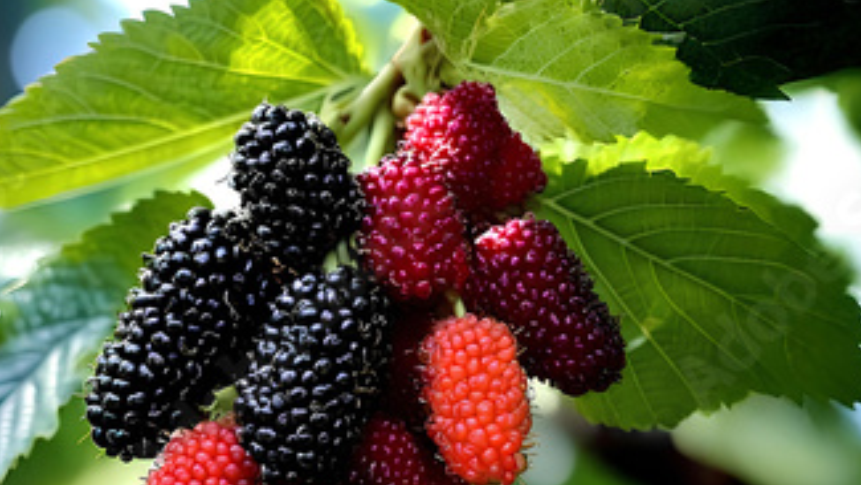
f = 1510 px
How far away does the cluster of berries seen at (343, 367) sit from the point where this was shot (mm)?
Its depth is about 137 millimetres.
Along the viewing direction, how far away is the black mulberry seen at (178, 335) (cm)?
About 14.0 centimetres.
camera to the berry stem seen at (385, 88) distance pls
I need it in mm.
Somewhere near 159 millimetres.
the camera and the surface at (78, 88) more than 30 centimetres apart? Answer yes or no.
no
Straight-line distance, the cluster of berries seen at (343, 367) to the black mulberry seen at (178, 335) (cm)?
Straight line: 1.6 centimetres.
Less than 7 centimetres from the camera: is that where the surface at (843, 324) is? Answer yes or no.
no
